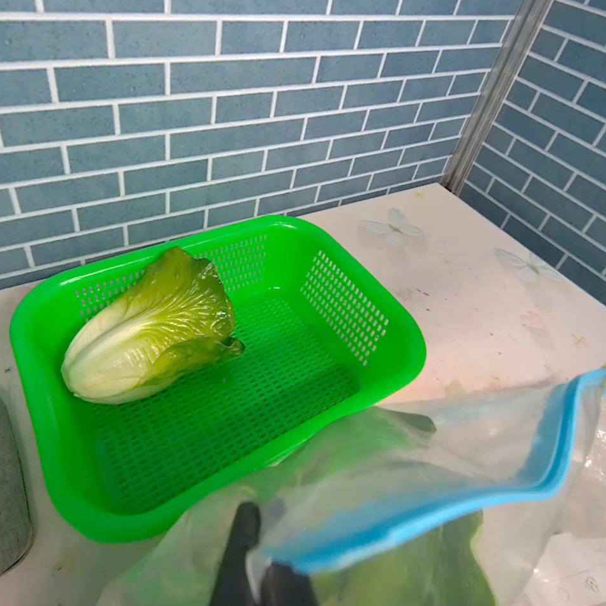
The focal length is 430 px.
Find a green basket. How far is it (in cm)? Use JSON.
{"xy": [131, 460], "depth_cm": 41.4}
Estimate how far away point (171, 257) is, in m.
0.447
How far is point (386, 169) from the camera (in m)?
0.817
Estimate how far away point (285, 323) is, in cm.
56.2
